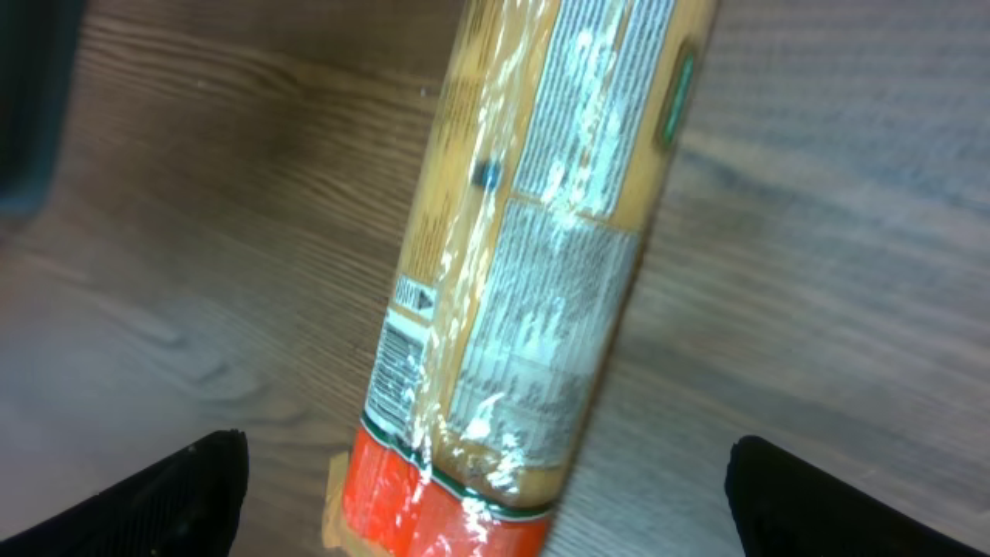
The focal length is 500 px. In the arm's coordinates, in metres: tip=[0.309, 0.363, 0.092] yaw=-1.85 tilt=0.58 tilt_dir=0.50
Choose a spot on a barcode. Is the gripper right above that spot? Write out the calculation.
Barcode: at (399, 347)
Where the gripper would land: (593, 374)
Gap right in the image ≈ -0.070 m
Gap up in the image ≈ 0.006 m
Image right, in the arm's axes = (cos(yaw), sin(yaw)) = (cos(-1.85), sin(-1.85)) = (-0.276, -0.961)
Image up, in the arm's axes = (-sin(yaw), cos(yaw)) = (0.961, -0.276)
Move = gap right × image right + gap up × image up = -0.070 × (-0.276, -0.961) + 0.006 × (0.961, -0.276) = (0.025, 0.066) m
Target = tip + move = (0.309, 0.363) + (0.025, 0.066) = (0.334, 0.429) m
Length of the move = √(0.025² + 0.066²) = 0.071 m
Lined up (within 0.02 m)? 0.071 ≥ 0.02, so no
